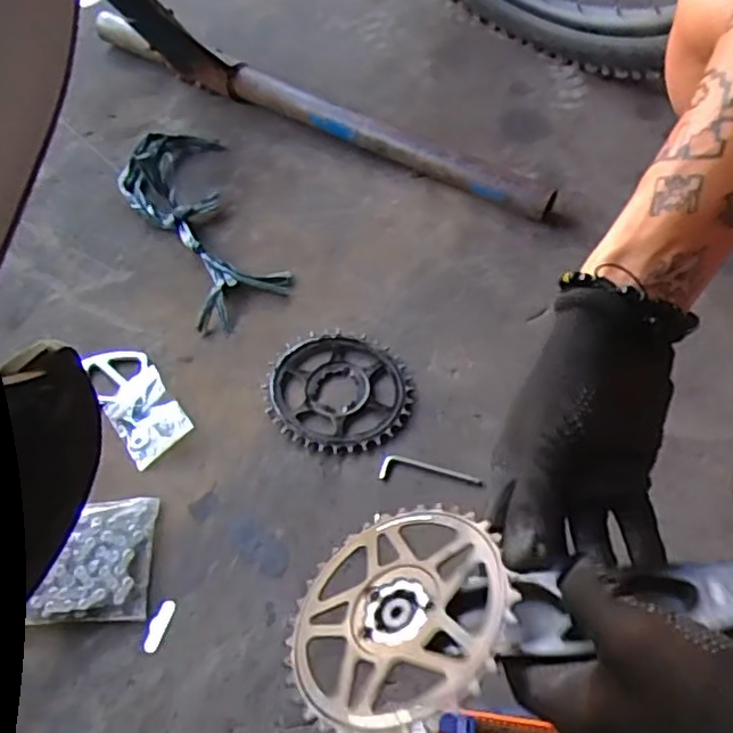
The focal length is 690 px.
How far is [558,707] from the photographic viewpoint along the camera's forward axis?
0.958ft

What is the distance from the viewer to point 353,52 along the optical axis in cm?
92.6

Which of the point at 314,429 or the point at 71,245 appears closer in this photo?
the point at 314,429

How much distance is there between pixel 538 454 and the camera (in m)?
0.324

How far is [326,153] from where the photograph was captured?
2.674 feet

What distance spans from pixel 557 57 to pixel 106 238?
626 mm

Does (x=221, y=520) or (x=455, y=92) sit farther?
(x=455, y=92)

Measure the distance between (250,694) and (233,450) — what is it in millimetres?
195

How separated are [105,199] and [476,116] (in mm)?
450

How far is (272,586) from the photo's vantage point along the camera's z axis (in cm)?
53.3

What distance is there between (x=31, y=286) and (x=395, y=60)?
0.544 m

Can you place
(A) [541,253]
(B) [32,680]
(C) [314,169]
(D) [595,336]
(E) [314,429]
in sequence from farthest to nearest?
(C) [314,169]
(A) [541,253]
(E) [314,429]
(B) [32,680]
(D) [595,336]

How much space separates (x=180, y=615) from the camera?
20.68 inches

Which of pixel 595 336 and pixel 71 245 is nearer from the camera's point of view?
pixel 595 336

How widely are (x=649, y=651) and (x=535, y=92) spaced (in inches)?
30.90

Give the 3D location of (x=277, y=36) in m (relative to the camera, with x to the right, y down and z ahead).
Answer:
(-0.122, -0.452, 0.940)

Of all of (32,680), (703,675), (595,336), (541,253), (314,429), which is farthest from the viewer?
(541,253)

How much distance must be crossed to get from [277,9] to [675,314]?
86.1cm

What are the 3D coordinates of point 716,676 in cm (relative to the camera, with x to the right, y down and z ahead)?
(12.2, 10.8, 24.0)

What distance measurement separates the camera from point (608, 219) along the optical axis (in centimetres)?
75.1

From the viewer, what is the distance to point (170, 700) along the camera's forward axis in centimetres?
49.2

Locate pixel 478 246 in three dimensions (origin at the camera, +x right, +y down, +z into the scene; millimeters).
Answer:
(118, -127, 724)

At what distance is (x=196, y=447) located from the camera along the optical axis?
0.594 m
